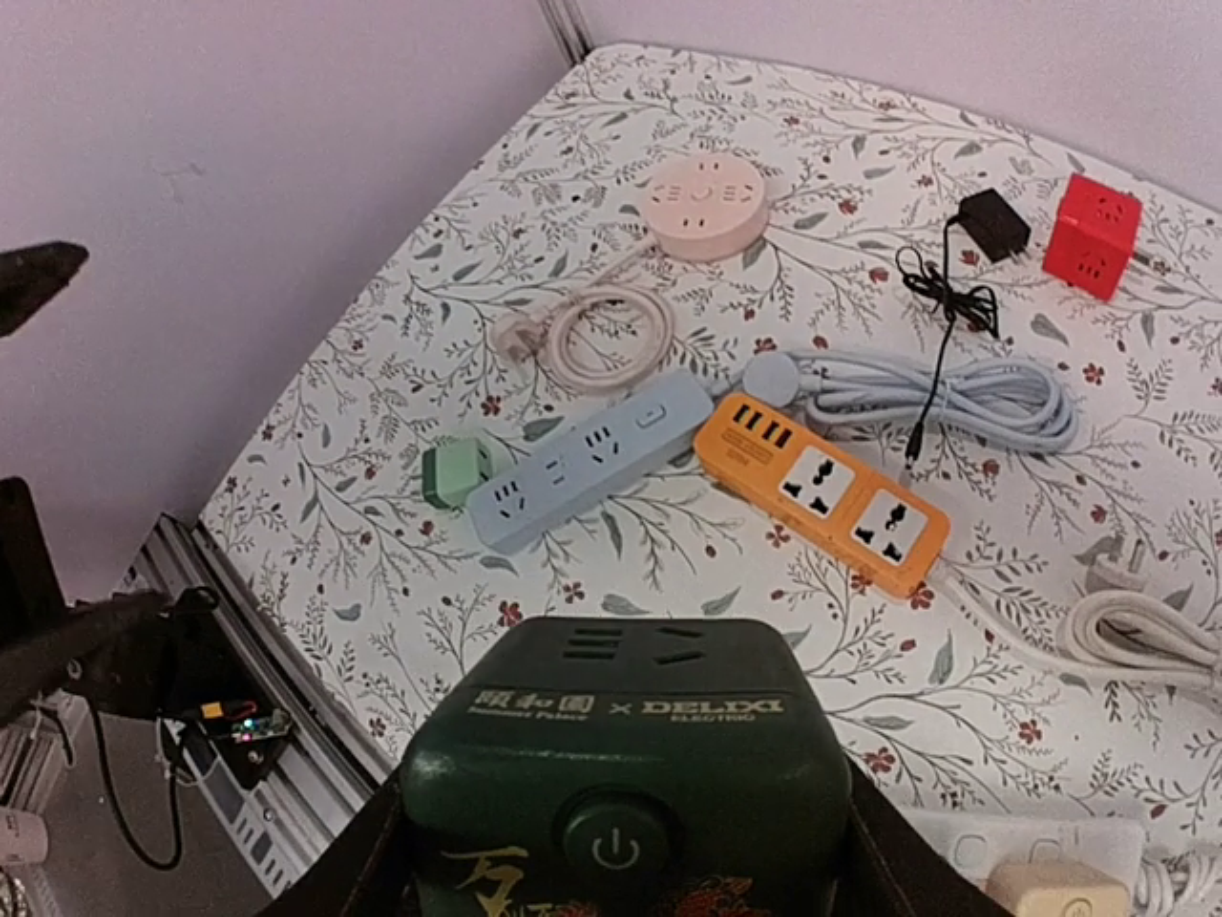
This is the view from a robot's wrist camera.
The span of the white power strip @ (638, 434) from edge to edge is 4.9 centimeters.
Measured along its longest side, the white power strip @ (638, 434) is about 17.1 centimeters.
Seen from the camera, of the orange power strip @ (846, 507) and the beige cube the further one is the orange power strip.
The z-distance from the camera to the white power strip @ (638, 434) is 41.0 centimeters.
